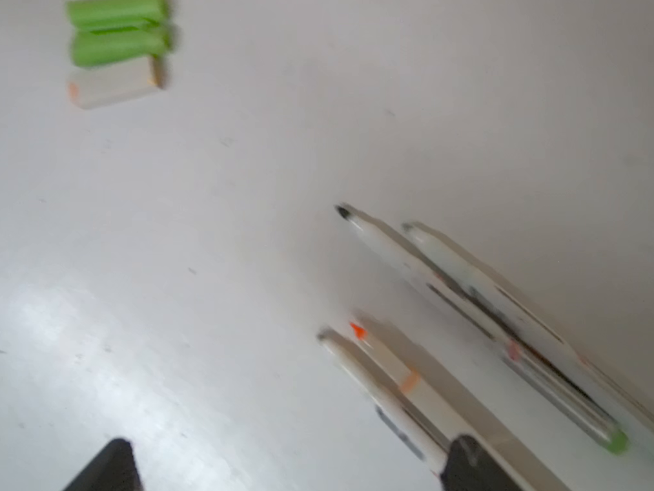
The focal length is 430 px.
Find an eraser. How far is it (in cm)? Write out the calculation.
Position in the image: (119, 82)
Endpoints: (68, 93), (157, 74)
Span in pixels = √((157 − 68)² + (93 − 74)²) = 91 px
True span ≈ 4.0 cm
Depth = focal length × true span / span in pixels = 430 × 4.0 / 91 = 18.9 cm
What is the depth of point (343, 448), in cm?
17.7
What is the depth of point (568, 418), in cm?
17.2
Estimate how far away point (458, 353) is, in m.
0.18
